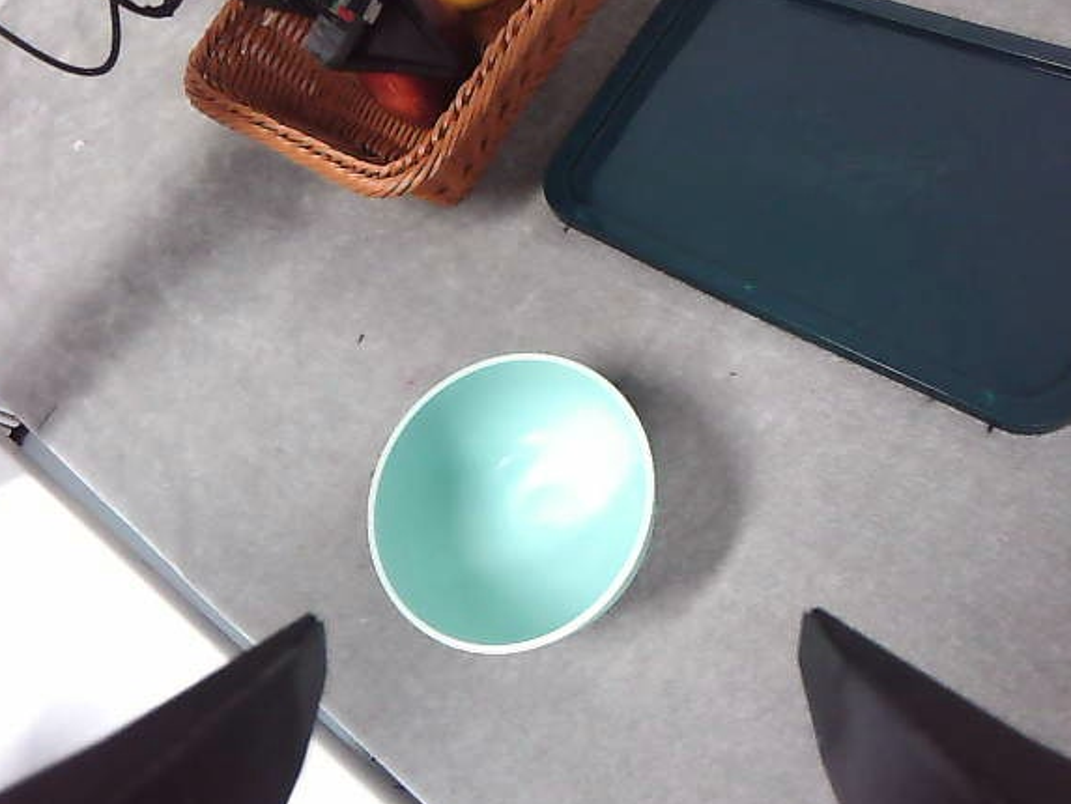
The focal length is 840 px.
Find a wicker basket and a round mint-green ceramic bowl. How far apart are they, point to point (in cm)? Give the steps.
Wicker basket: pixel (255, 79), depth ≈ 47.8 cm
Round mint-green ceramic bowl: pixel (513, 494), depth ≈ 38.5 cm
Gap in the image plane ≈ 27.4 cm
Depth gap = 47.8 − 38.5 = 9.3 cm
Straight-line distance = √(gap in the image plane² + depth gap²) = √(27.4² + 9.3²) = 28.9 cm
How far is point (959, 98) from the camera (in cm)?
37.4
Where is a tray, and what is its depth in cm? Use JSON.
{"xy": [911, 186], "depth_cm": 36.8}
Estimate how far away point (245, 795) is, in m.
0.098
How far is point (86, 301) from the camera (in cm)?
51.8
